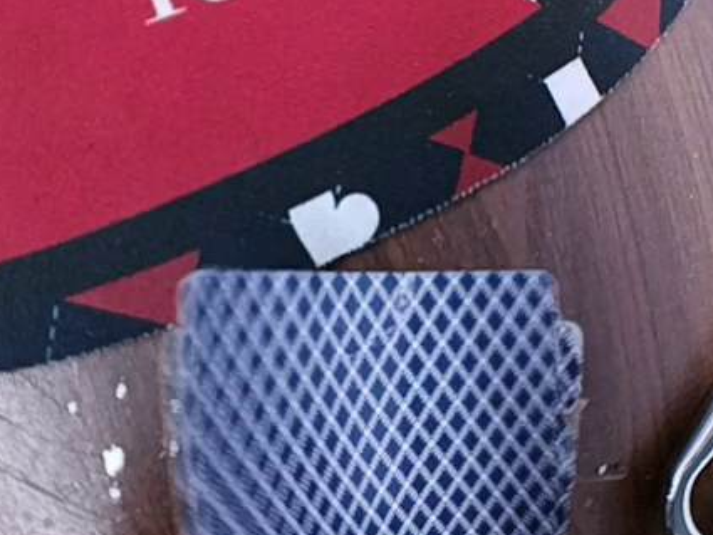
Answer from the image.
**Question:** Check whether the distance from the camera to the spot at pixel (296, 96) exceeds 6.8 cm.
(A) Yes (B) No
**Answer:** (A)

**Question:** How far is the spot at pixel (171, 495) located from the spot at pixel (661, 373)?
(A) 10.6 cm (B) 16.8 cm
**Answer:** (A)

**Question:** Which is the more faraway one, the spot at pixel (661, 373) or the spot at pixel (7, 445)?
(A) the spot at pixel (661, 373) (B) the spot at pixel (7, 445)
**Answer:** (A)

**Question:** Distance of the spot at pixel (368, 7) from the lens?
(A) 1.0 cm (B) 4.7 cm (C) 2.2 cm (D) 10.0 cm
**Answer:** (D)

**Question:** Check whether the distance from the camera to the spot at pixel (515, 7) exceeds 8 cm.
(A) No (B) Yes
**Answer:** (B)

**Question:** The spot at pixel (171, 495) is how far from the camera?
(A) 13.6 cm (B) 6.1 cm (C) 4.1 cm (D) 9.1 cm
**Answer:** (D)

**Question:** need distance the spot at pixel (515, 7) to the spot at pixel (296, 96)
(A) 5.1 cm (B) 10.9 cm (C) 2.3 cm (D) 23.5 cm
**Answer:** (A)

**Question:** How far is it from the spot at pixel (7, 445) over to the spot at pixel (368, 7)?
(A) 4.8 cm (B) 10.2 cm (C) 3.3 cm (D) 7.0 cm
**Answer:** (B)

